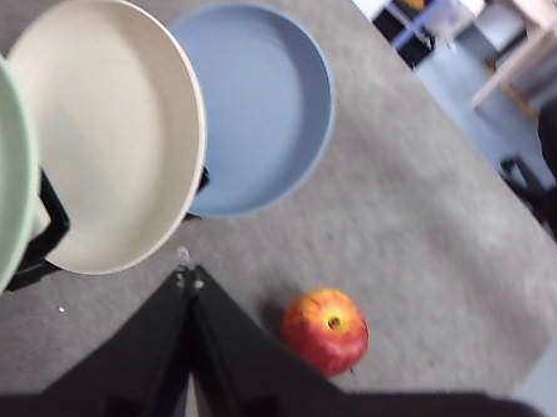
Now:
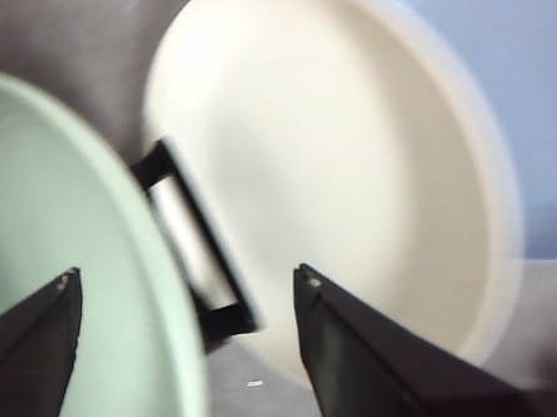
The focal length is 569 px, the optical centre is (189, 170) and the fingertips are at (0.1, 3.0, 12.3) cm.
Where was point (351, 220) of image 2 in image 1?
[126, 162]
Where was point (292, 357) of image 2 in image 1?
[100, 255]
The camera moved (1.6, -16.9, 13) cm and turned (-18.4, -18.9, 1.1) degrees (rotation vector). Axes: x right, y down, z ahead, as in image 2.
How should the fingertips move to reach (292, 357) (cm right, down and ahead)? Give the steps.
Same point in image 1: (100, 255)
Lens distortion: small
With the camera's turn undone = (100, 255) rotated by (18.4, 18.9, -1.1) degrees = (291, 69)
Parallax in y = 69 - 357 = -288 px
Pixels from centre = 69 - 170 = -101 px
Depth = (focal length · move down - pixels from centre · move ahead) / parallax = (569 · (-16.9) - (-101) · 13) / (-288) = (-9616.1 - (-1313)) / (-288) = -8303.1 / (-288) = 28.8 cm
Right of the camera = (x - centre x) · depth / focal length = (292 - 189) · 28.8 / 569 = 5.2 cm
Down from the camera = (y - centre y) · depth / focal length = (357 - 170) · 28.8 / 569 = 9.5 cm
Offset = (right, down, depth) - fingertips = (5.2, 9.5, 28.8) - (0.1, 3.0, 12.3) = (5.1, 6.5, 16.5) cm
Between the fingers? no
